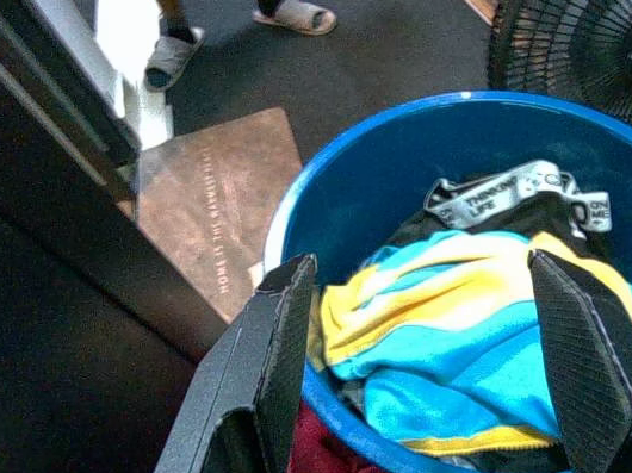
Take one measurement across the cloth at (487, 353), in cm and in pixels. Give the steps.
Physical size ≈ 15.2 cm
Edge pixels: (477, 233), (495, 448)
Size in the image = √((495 − 477)² + (448 − 233)²) = 216 px
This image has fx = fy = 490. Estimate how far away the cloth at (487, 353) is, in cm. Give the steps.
Depth = focal length × physical size ÷ size in the image = 490 × 15.2 ÷ 216 = 34.5 cm
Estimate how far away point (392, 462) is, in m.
0.250
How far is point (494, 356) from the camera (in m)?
0.328
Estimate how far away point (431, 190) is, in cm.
47.7
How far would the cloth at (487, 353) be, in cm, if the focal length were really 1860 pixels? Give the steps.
Depth = focal length × physical size ÷ size in the image = 1860 × 15.2 ÷ 216 = 130.9 cm
